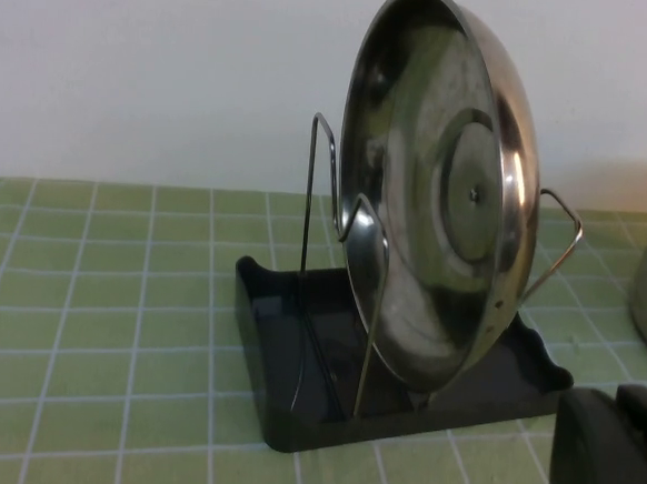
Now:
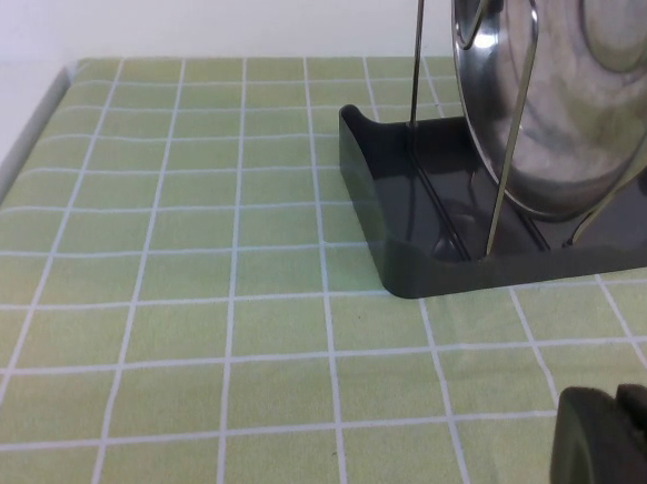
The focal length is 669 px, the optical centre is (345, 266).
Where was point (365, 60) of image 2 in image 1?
[267, 196]
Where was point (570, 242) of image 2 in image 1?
[426, 404]
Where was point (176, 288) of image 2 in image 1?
[68, 439]
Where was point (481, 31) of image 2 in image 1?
[361, 212]
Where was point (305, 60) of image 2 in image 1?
[212, 192]
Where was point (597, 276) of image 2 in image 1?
[449, 432]
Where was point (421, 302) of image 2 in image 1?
[296, 456]
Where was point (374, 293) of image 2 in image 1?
[254, 447]
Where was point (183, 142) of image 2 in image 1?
[88, 277]
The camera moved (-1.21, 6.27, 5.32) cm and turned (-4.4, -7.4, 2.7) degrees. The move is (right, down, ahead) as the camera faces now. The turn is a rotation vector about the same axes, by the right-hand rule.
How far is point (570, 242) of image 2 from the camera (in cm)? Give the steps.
Match in image 1: (426, 404)
Lens distortion: small
Corrected for the turn = (426, 404) rotated by (4.4, 7.4, -2.7) degrees = (519, 348)
Parallax in y = 348 - 242 = 106 px
Pixels from centre = 348 - 266 = 82 px
Depth = (focal length × move down - pixels from centre × move ahead) / parallax = (669 × 6.27 - 82 × 5.32) / 106 = (4194.63 - 436.24) / 106 = 3758.39 / 106 = 35.5 cm
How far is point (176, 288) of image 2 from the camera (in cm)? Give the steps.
Match in image 1: (68, 439)
Lens distortion: small
Corrected for the turn = (68, 439) rotated by (4.4, 7.4, -2.7) degrees = (175, 389)
Parallax in y = 389 - 288 = 101 px
Pixels from centre = 389 - 266 = 123 px
Depth = (focal length × move down - pixels from centre × move ahead) / parallax = (669 × 6.27 - 123 × 5.32) / 101 = (4194.63 - 654.36) / 101 = 3540.27 / 101 = 35.1 cm
